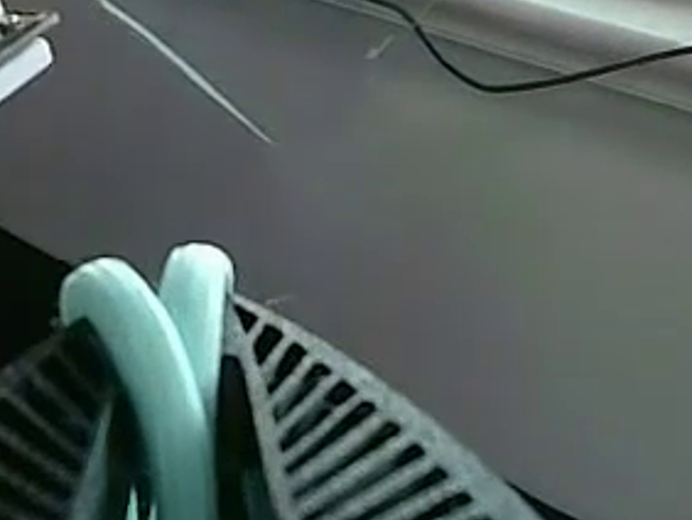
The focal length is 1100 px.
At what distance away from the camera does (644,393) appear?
0.510m

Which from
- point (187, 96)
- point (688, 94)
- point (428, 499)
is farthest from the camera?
point (187, 96)

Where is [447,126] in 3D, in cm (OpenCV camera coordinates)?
(4.6, -6.0, 49.7)

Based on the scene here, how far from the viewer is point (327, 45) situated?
511 millimetres

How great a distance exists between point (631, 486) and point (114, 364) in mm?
463

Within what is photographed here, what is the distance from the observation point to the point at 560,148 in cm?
46.9

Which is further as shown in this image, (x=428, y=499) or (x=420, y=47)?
(x=420, y=47)

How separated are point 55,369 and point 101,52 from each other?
0.541 m

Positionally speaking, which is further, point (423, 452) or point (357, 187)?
point (357, 187)

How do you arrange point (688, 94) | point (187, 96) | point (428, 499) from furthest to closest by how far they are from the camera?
point (187, 96) → point (688, 94) → point (428, 499)

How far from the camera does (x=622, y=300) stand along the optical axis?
49.2cm

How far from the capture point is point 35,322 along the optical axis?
0.741 meters

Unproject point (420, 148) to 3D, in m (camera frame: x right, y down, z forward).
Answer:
(0.035, -0.052, 0.513)

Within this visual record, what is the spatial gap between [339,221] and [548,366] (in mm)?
124

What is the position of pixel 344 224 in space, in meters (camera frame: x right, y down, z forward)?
(-0.001, -0.018, 0.568)

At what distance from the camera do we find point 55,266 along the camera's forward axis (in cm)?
78.2

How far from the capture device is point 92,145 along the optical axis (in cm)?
67.4

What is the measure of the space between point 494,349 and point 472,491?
1.492 feet

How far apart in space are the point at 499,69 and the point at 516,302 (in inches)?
4.77

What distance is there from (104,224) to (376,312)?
21.5 cm

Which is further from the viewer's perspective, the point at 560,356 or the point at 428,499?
the point at 560,356

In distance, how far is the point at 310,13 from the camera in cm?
50.6

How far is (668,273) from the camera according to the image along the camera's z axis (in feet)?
1.548
